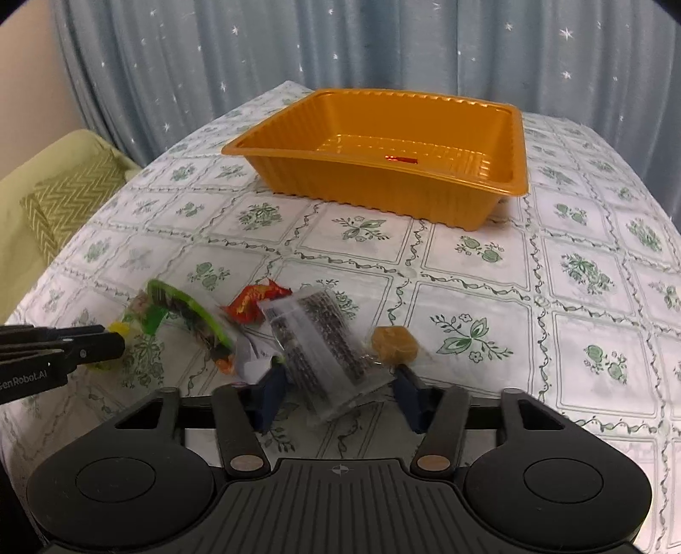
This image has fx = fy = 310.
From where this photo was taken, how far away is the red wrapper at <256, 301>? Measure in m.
0.197
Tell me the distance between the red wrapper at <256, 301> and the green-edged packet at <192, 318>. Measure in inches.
1.7
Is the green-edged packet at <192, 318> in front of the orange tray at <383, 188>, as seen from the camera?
Yep.
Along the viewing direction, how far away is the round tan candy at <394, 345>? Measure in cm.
15.4
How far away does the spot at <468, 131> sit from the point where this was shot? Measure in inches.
12.8
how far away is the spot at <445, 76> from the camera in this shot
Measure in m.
0.558
